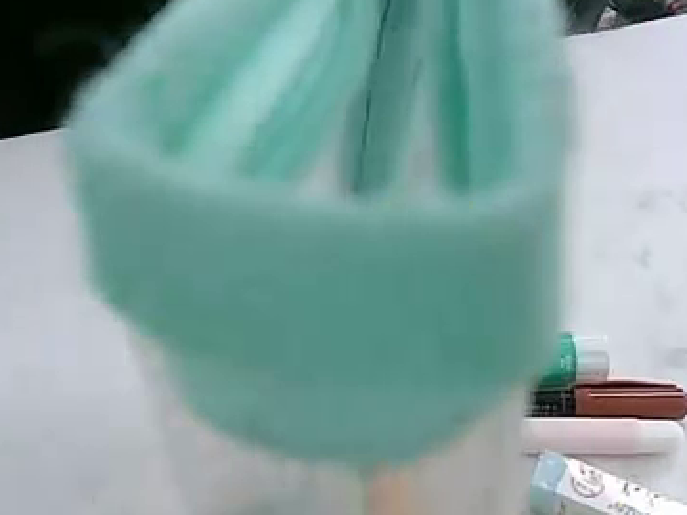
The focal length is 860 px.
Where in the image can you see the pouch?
(341, 299)

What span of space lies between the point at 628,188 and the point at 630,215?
21mm

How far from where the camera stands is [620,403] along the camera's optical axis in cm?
30.4

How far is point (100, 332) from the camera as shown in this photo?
1.185ft

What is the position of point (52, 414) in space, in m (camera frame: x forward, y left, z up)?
(0.327, 0.110, -0.059)

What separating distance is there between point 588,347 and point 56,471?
0.653ft

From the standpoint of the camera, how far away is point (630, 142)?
0.44 meters

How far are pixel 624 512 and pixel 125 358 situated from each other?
19.9 cm

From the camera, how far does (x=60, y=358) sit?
35.0 centimetres

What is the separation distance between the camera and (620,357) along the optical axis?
0.33 metres

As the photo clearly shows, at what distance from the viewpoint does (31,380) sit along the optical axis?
1.124 feet

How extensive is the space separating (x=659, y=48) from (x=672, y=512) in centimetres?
32.9

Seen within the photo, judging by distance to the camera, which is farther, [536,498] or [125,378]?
[125,378]

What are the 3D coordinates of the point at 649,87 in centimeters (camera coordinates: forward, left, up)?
(48.1, -16.9, 9.3)

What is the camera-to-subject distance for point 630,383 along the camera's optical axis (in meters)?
0.31

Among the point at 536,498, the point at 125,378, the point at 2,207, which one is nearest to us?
the point at 536,498

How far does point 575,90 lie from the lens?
0.48 metres
